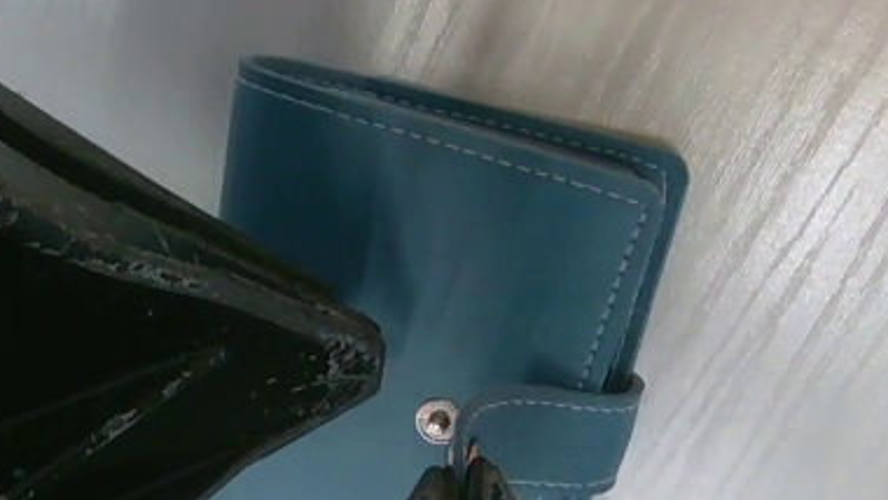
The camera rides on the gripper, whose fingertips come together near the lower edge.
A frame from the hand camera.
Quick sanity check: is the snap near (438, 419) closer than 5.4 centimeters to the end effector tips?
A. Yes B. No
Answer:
A
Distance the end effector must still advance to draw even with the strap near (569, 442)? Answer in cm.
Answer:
1.4 centimeters.
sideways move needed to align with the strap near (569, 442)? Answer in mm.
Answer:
Right by 18 millimeters.
